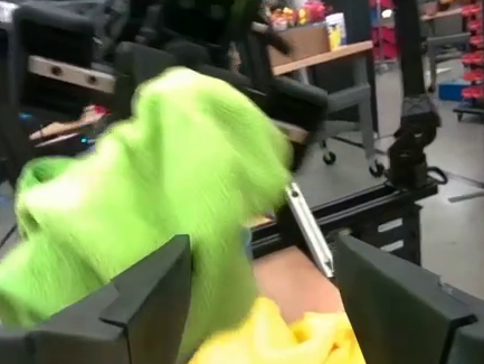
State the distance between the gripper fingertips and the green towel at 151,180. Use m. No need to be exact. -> 0.05 metres
